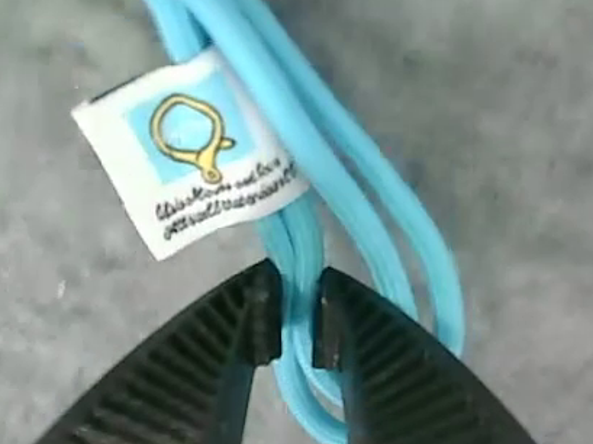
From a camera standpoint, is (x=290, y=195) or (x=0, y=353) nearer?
(x=290, y=195)

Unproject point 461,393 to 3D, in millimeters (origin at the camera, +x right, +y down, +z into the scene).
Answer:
(24, 25, 95)

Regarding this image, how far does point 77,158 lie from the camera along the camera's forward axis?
13.3 cm

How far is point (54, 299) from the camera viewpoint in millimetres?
154

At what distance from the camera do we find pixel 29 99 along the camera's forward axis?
0.128 meters

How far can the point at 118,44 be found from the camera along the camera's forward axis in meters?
0.121

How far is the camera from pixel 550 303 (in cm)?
13.8

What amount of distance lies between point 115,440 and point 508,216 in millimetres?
83

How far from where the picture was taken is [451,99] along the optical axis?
0.118 metres

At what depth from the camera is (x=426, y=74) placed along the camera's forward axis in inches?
4.57

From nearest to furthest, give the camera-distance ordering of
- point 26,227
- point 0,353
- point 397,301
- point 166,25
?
1. point 166,25
2. point 397,301
3. point 26,227
4. point 0,353

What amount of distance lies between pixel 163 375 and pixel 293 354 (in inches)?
1.60

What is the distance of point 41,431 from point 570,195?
5.63 inches

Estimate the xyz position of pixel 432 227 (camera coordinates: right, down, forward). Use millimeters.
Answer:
(25, 1, 120)

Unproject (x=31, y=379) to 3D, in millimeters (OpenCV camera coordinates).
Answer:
(-64, 38, 168)

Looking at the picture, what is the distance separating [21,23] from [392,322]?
3.34 inches

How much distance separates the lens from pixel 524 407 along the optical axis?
15.4cm

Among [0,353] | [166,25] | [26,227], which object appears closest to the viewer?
[166,25]

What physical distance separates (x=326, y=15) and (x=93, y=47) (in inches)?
1.71

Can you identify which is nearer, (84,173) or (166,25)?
(166,25)

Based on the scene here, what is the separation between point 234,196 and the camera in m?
0.110

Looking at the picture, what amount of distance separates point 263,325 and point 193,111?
39 millimetres

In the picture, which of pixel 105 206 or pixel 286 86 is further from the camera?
pixel 105 206
